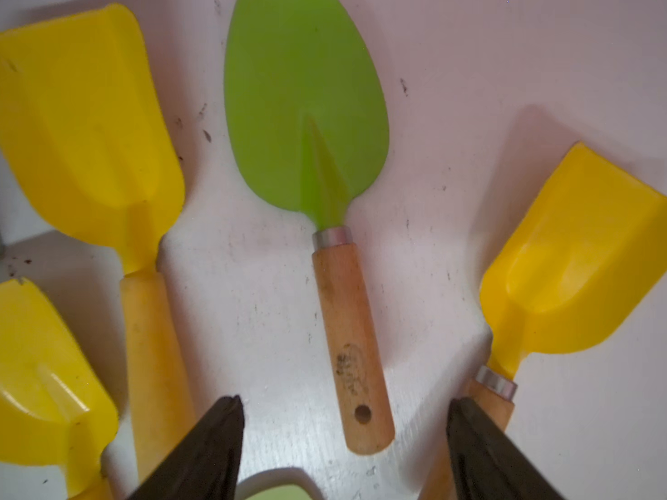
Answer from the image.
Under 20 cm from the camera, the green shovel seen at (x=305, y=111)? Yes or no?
Yes
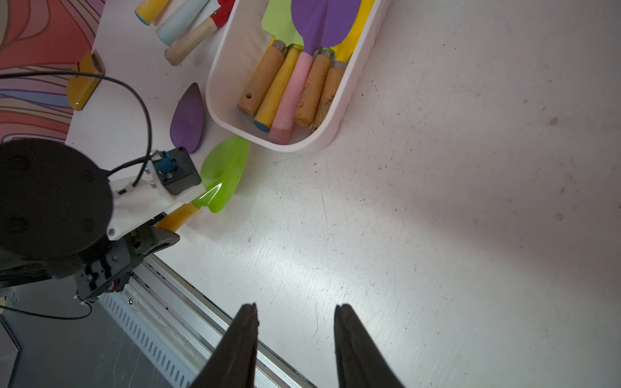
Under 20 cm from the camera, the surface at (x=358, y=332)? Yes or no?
Yes
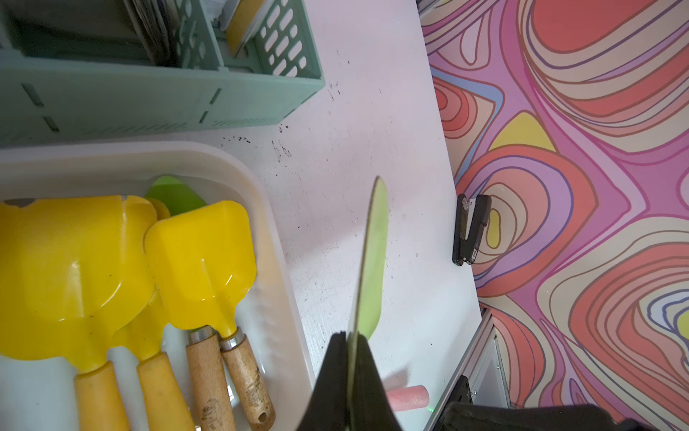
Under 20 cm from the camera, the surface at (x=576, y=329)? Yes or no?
No
